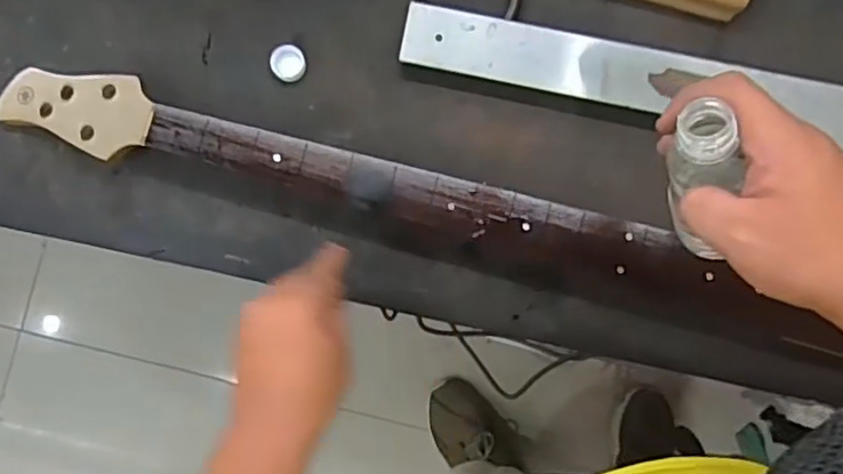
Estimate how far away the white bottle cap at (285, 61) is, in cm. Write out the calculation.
Edges: (287, 43), (287, 84)
True span ≈ 3.8 cm
Span in pixels = 84 - 43 = 41 px
Focal length ≈ 690 px
Depth = focal length * true span / span in pixels = 690 * 3.8 / 41 = 64.0 cm
